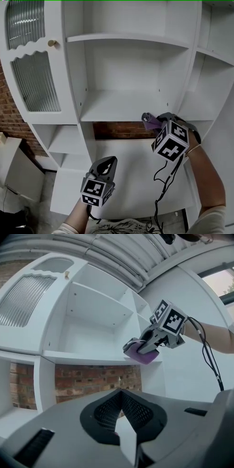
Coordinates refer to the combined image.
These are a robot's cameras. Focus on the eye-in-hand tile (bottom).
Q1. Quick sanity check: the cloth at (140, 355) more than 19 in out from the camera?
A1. Nope.

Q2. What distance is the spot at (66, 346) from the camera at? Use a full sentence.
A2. The picture puts the spot at (66, 346) at a depth of 15.1 in.

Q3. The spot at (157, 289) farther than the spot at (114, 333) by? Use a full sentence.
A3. The spot at (157, 289) is farther from the camera than the spot at (114, 333) by 11.0 in.

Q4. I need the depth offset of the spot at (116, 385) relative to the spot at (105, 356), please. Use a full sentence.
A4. The depth of the spot at (116, 385) exceeds that of the spot at (105, 356) by 13.7 in.

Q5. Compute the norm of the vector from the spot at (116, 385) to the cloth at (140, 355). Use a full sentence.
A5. The distance of the spot at (116, 385) from the cloth at (140, 355) is about 17.8 in.

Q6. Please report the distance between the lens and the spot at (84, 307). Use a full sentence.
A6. Seen from the camera, the spot at (84, 307) lies at a depth of 14.8 in.

